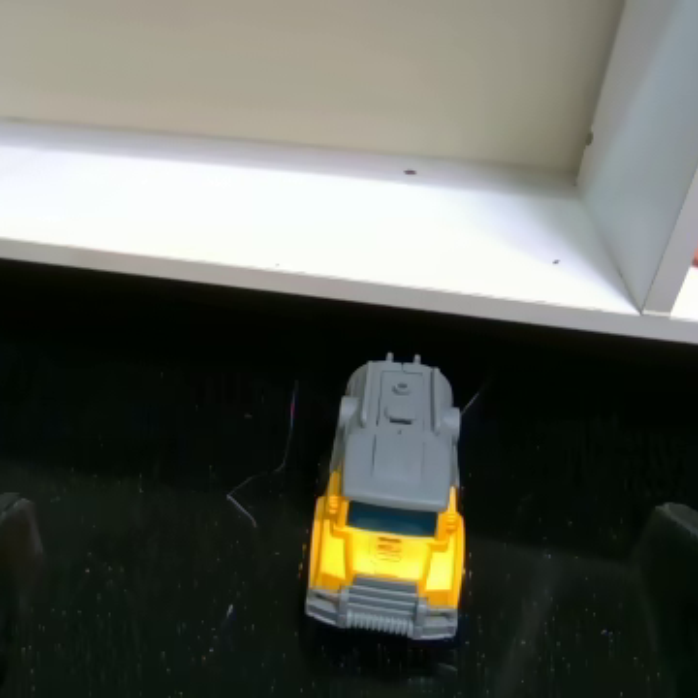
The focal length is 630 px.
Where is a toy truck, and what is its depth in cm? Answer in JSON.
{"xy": [388, 526], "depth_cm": 23.3}
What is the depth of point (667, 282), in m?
0.273
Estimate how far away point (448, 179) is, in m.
0.414
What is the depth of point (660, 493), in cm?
31.9
